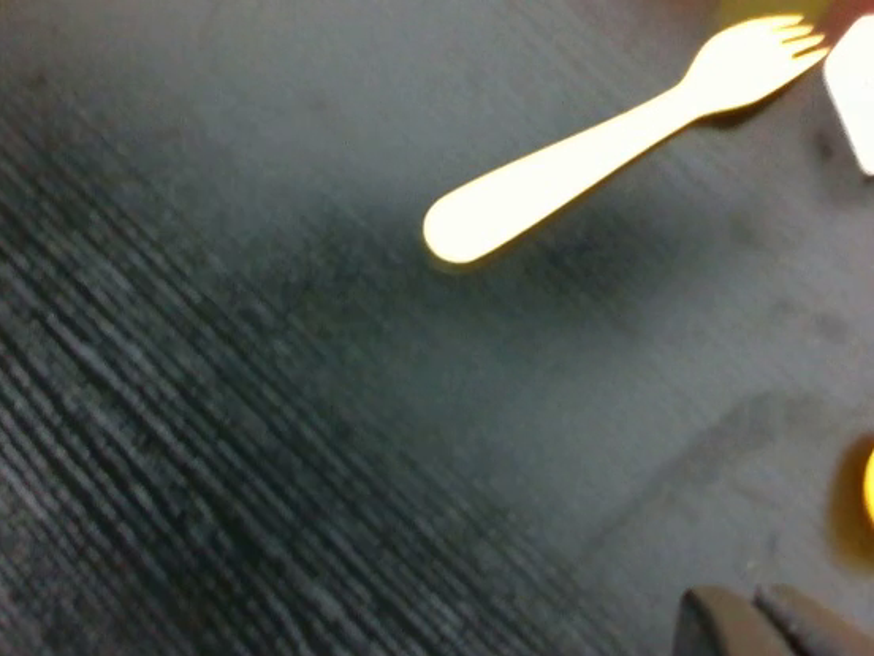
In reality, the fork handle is 2.0 cm wide.
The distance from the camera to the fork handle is 31.9 cm.
